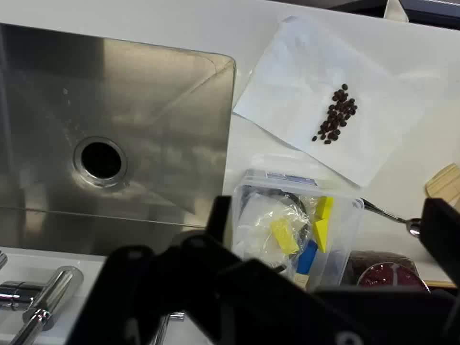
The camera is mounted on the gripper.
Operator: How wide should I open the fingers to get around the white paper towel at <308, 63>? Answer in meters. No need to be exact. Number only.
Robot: 0.18
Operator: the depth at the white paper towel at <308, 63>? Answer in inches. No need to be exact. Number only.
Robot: 22
